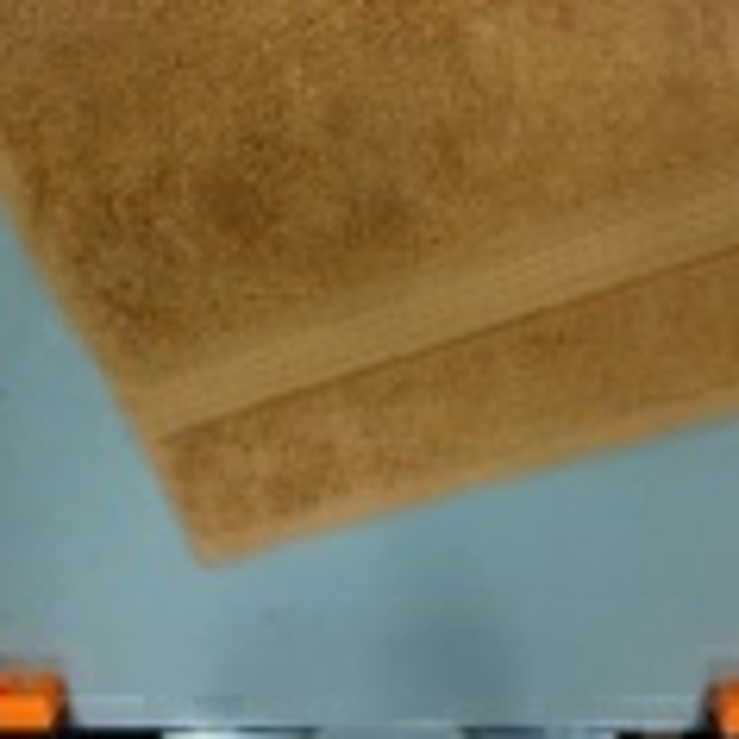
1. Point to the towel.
<385, 228>
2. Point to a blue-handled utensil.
Not in frame.
